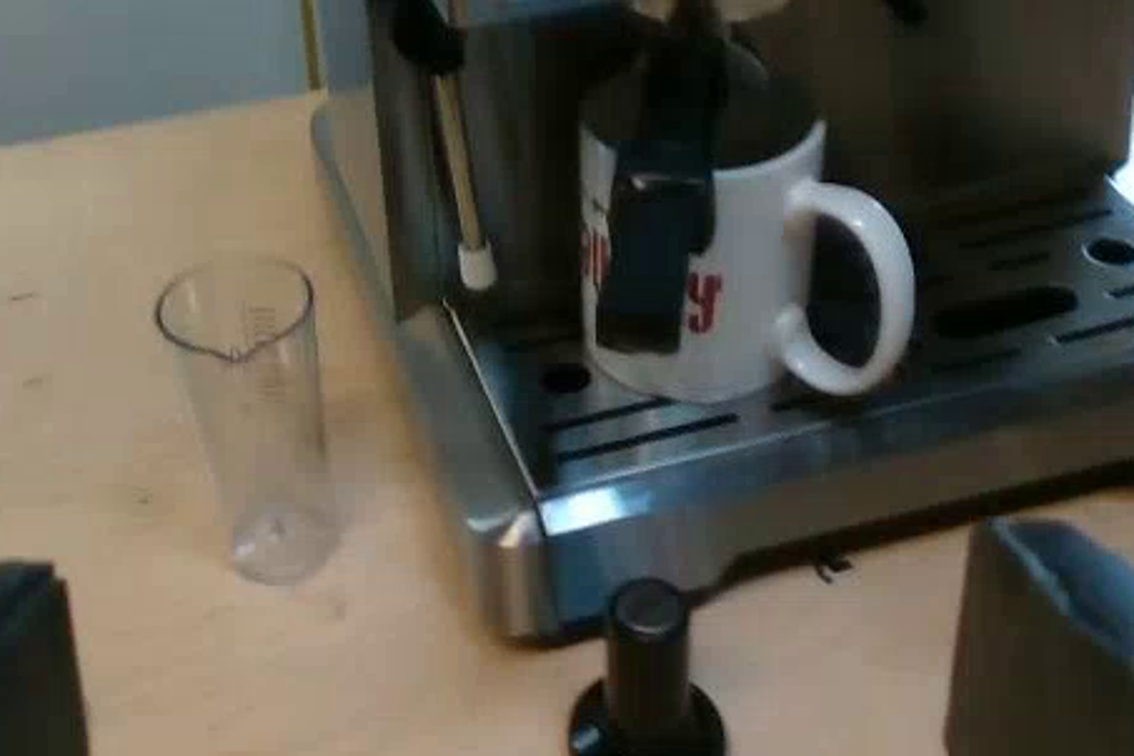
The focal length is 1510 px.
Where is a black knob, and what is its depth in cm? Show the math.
Location: (644, 689)
Edges: (582, 694), (707, 694)
Apparent size = 707 - 582 = 125 px
True size: about 3.9 cm
Distance = focal length * true size / apparent size = 1510 * 3.9 / 125 = 47.1 cm
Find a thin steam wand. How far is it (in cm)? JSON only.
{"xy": [459, 163], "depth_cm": 51.9}
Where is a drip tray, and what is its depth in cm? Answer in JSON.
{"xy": [1050, 314], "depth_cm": 55.5}
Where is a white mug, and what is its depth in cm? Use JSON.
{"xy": [769, 239], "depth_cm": 48.3}
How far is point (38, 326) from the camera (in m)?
0.662
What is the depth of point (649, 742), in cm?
45.6
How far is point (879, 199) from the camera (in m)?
0.606
